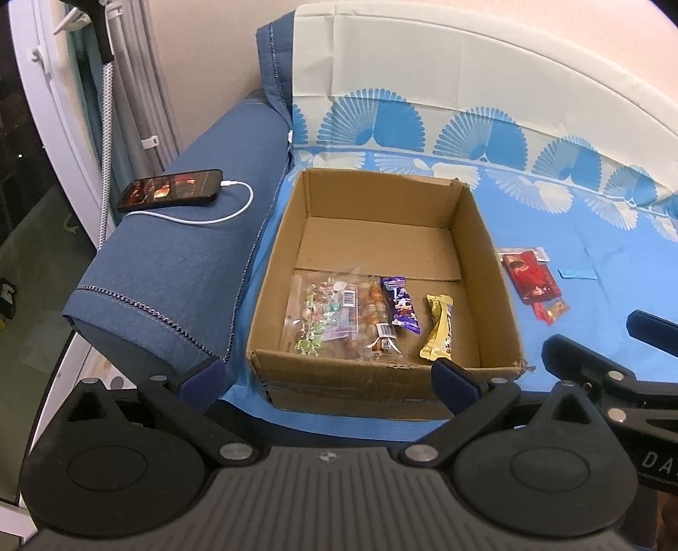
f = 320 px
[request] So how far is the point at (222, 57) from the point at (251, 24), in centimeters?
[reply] ~14.3cm
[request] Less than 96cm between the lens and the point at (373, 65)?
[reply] yes
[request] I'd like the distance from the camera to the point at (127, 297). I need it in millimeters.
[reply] ~288mm
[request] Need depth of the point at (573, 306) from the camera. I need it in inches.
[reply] ~17.6in
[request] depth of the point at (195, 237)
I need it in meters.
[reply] ~0.368m
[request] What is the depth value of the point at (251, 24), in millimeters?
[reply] ~662mm
